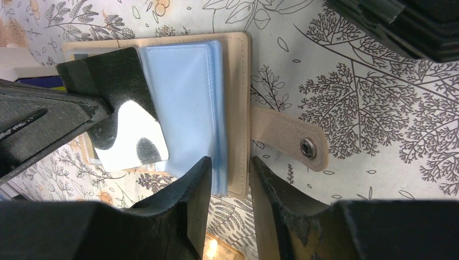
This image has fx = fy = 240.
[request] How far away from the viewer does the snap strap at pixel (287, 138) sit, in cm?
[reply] roughly 13.2 cm
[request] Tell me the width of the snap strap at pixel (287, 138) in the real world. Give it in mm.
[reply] roughly 21 mm
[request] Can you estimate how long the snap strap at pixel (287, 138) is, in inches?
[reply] roughly 1.9 in
